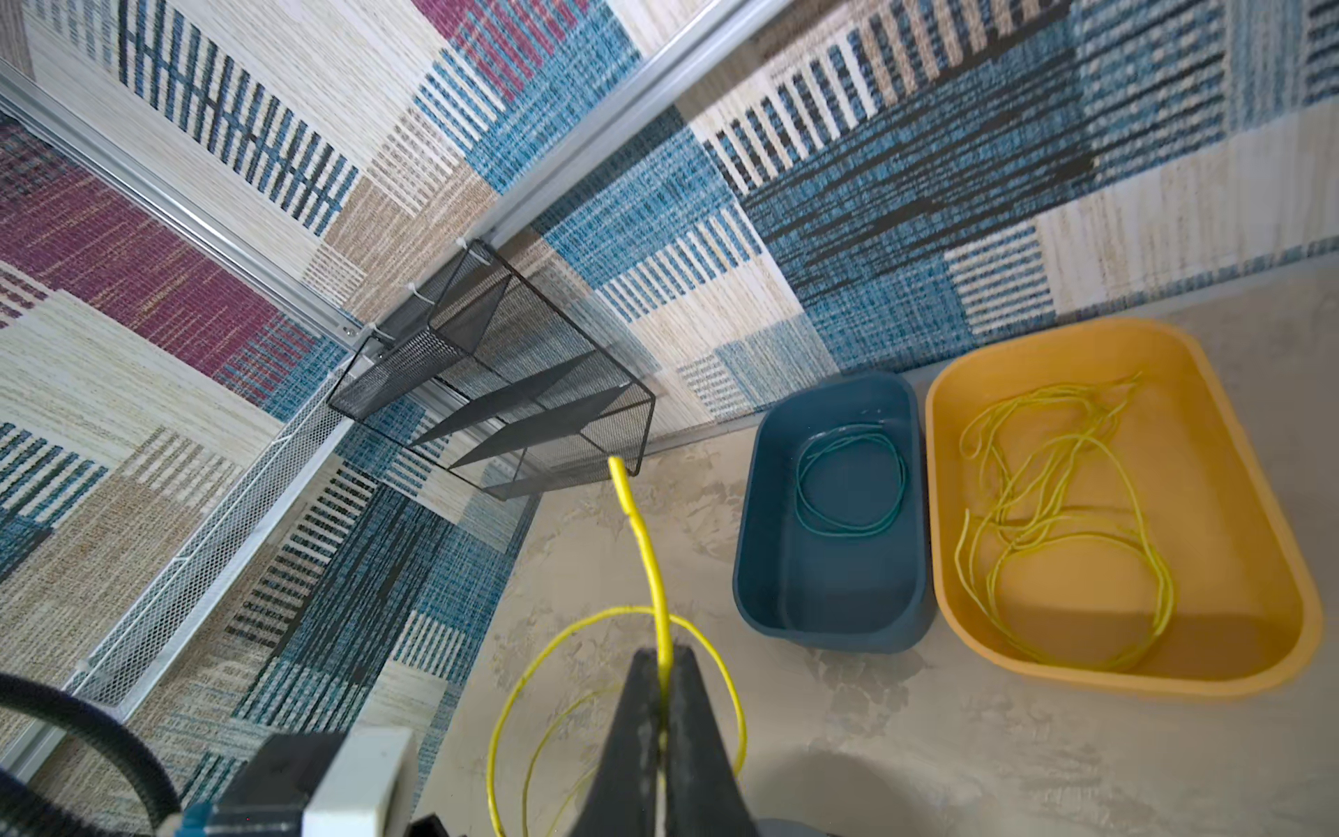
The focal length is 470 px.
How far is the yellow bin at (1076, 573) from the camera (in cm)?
30.8
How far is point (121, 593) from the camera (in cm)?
54.2
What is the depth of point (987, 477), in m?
0.405
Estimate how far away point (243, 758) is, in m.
0.587
